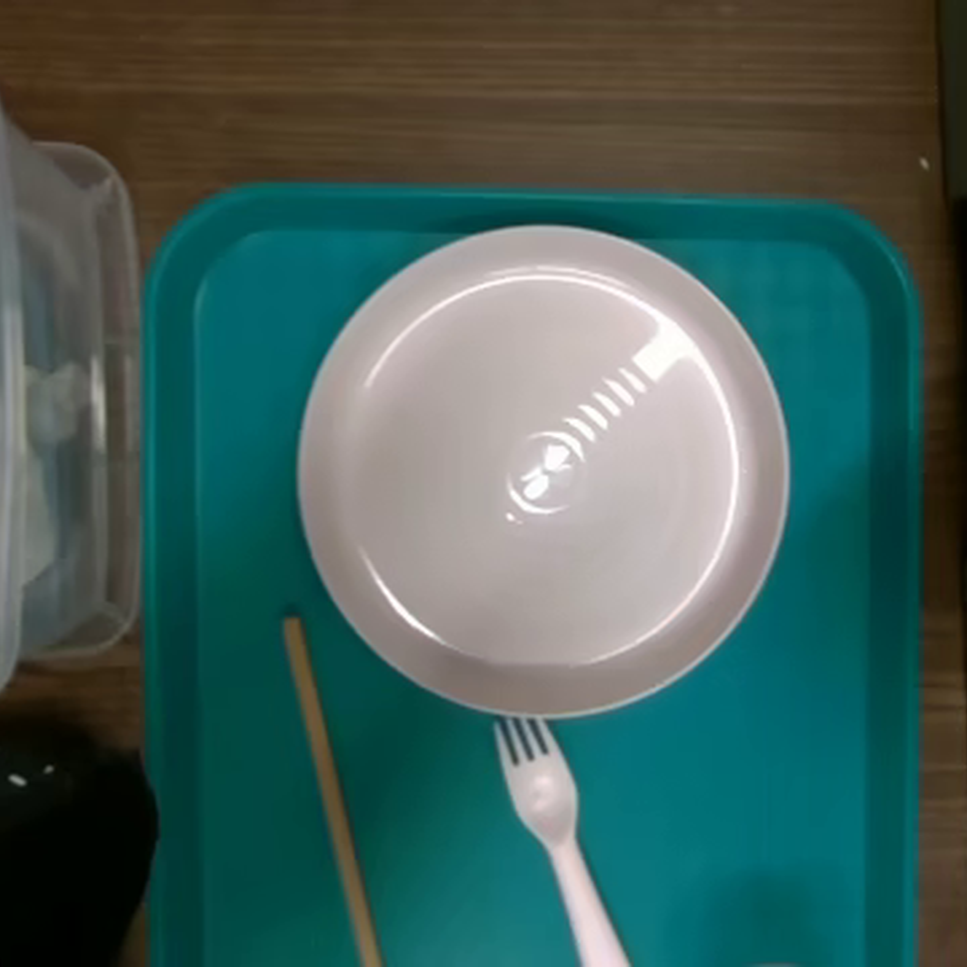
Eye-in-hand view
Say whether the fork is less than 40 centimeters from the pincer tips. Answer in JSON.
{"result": true}
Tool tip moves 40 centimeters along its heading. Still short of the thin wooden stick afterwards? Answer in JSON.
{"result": false}
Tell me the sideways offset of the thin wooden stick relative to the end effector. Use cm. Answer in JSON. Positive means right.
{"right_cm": -10.9}
